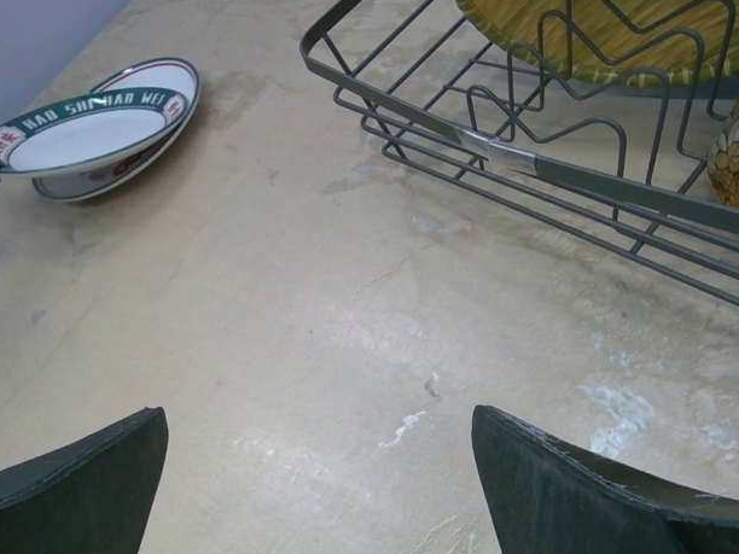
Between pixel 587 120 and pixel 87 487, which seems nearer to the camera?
pixel 87 487

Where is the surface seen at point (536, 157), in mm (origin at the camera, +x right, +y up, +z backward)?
(64, 46, -211)

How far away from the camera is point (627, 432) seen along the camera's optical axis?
0.245 metres

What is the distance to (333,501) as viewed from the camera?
10.42 inches

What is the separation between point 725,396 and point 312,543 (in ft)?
0.661

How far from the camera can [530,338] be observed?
11.14 inches

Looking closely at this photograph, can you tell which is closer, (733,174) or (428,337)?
(733,174)

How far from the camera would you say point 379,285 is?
1.086ft

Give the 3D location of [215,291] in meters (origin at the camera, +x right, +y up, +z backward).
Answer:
(-0.112, -0.010, -0.371)

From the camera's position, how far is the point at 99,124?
53.1 centimetres

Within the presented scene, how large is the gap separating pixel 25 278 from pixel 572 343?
1.498 feet

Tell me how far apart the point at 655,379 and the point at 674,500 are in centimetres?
19.9

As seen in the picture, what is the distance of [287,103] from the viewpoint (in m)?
0.472

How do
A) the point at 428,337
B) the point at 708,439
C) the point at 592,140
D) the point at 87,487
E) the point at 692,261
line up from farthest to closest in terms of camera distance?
1. the point at 592,140
2. the point at 428,337
3. the point at 692,261
4. the point at 708,439
5. the point at 87,487

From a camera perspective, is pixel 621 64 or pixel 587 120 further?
pixel 587 120

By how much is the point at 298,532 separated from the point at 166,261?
0.240 m

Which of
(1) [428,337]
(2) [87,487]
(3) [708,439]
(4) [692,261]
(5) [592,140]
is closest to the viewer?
(2) [87,487]

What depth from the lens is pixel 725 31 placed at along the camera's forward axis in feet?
0.888

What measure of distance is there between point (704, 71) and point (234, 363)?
1.035 feet

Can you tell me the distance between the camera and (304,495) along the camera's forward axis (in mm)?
270

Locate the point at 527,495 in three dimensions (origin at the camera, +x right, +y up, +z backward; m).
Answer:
(0.032, -0.044, -0.108)

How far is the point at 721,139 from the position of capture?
26.1 cm

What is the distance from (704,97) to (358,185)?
217 millimetres
